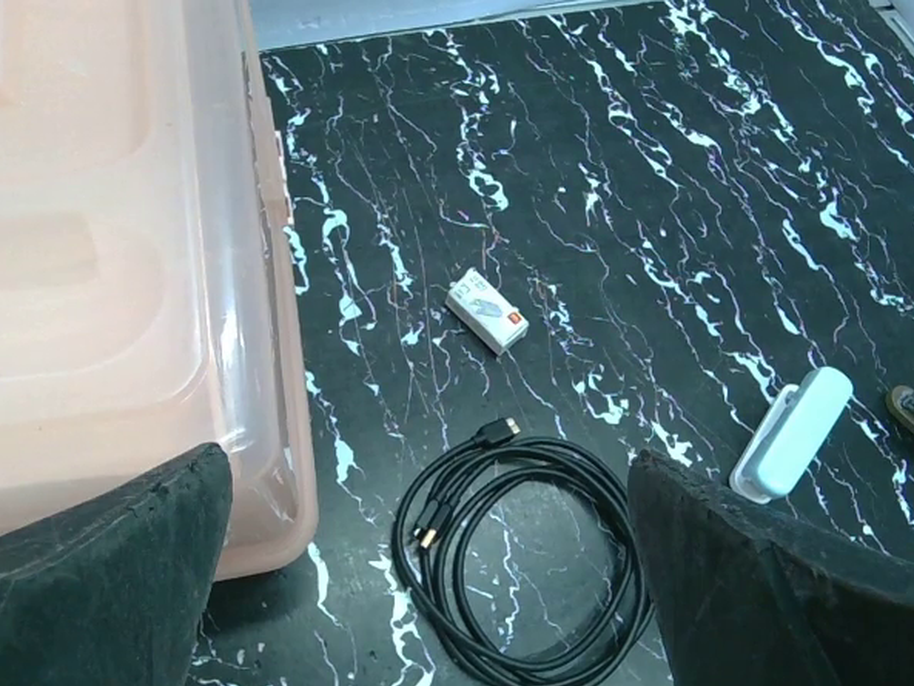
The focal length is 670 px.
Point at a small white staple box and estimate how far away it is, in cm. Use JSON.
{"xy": [492, 316], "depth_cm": 46.3}
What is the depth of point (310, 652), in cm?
37.7
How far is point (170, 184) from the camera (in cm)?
24.6
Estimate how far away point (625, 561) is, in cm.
42.1
